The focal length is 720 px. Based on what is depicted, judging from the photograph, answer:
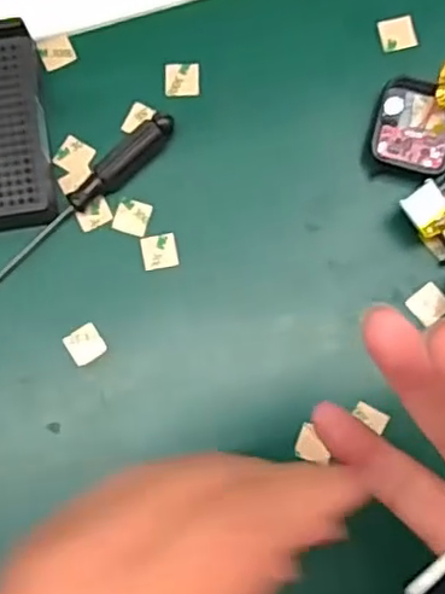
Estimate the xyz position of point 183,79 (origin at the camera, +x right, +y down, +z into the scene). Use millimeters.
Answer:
(-19, -103, 347)

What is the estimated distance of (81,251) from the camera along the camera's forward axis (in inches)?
13.14

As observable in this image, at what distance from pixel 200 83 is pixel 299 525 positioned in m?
0.232

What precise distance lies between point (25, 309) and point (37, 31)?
0.135 metres

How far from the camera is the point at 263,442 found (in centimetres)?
32.1

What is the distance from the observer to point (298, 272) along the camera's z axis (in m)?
0.335

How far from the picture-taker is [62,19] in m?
0.352

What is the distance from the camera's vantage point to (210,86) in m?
0.349

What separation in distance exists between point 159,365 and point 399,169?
0.142m

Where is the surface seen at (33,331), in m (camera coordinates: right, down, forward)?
(-0.087, 0.016, 0.327)

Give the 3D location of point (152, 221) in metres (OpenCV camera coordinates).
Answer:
(-0.033, -0.035, 0.337)

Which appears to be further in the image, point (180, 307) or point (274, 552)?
point (180, 307)

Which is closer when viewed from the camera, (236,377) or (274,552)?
(274,552)

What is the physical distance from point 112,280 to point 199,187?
60 mm

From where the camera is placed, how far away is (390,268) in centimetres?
33.5

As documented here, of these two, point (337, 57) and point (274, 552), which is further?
point (337, 57)

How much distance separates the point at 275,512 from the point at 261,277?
16.5 centimetres

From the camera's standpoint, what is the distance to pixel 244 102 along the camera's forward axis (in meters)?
0.349

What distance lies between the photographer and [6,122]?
32.9 centimetres

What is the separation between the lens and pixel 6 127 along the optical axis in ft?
1.077

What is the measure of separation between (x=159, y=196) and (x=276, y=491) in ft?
0.616
